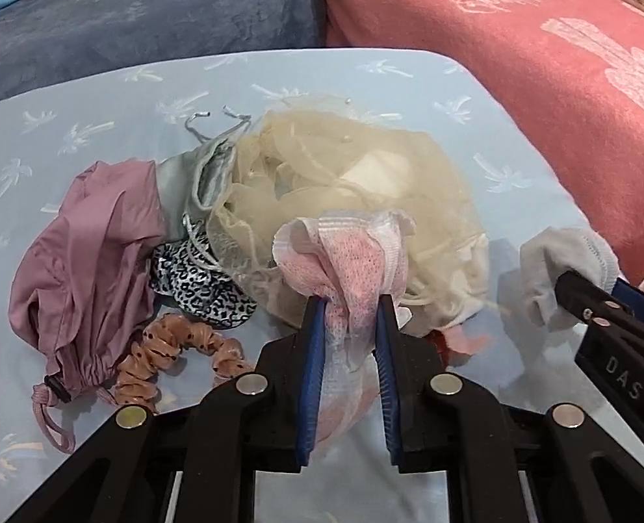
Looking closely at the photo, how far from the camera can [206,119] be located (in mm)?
304

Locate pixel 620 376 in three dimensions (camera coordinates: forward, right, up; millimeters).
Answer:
(97, 92, -40)

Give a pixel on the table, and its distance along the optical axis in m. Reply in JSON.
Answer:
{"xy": [377, 94], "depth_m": 0.342}

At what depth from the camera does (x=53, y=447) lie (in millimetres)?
163

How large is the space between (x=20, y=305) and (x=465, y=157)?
0.320m

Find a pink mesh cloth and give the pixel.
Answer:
(344, 256)

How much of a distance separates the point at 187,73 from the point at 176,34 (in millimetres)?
221

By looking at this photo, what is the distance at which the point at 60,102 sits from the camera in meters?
0.320

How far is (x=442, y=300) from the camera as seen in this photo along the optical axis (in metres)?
0.189

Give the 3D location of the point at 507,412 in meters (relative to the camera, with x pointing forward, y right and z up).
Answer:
(0.068, 0.035, -0.030)

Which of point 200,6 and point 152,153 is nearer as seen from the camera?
point 152,153

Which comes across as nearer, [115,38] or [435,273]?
[435,273]

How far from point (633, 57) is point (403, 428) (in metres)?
0.646

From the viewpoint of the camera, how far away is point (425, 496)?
0.168 meters

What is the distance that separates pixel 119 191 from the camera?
17.0cm

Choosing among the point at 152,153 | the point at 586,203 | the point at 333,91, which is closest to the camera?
the point at 152,153

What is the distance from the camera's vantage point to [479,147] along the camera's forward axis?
0.312 metres

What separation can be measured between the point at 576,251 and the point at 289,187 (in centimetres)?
14.9

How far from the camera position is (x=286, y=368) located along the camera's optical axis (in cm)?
8.6
